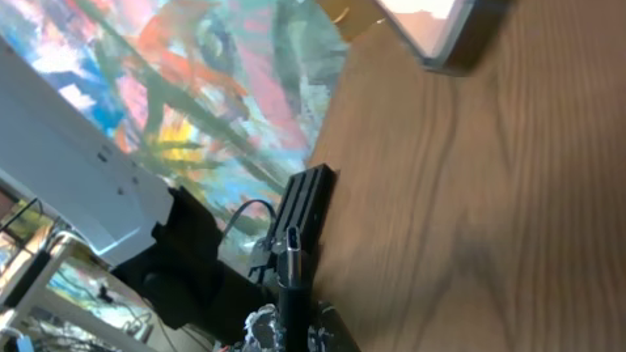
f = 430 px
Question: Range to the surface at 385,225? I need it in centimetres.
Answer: about 40.9 cm

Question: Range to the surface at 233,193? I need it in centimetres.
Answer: about 128.9 cm

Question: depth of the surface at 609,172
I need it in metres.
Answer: about 0.298 m

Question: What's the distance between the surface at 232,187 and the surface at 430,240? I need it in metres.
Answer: about 0.970 m

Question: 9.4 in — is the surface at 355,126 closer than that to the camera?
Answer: no

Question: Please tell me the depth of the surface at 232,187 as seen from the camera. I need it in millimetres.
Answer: about 1268 mm

